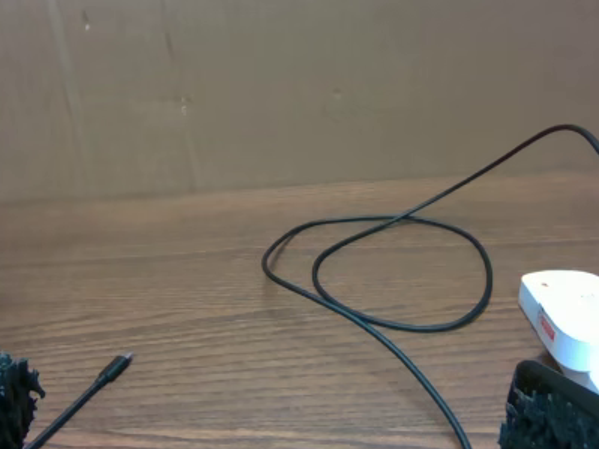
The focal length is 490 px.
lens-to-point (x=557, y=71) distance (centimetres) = 56.0
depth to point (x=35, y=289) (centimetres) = 46.5
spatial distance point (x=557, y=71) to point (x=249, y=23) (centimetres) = 35.5
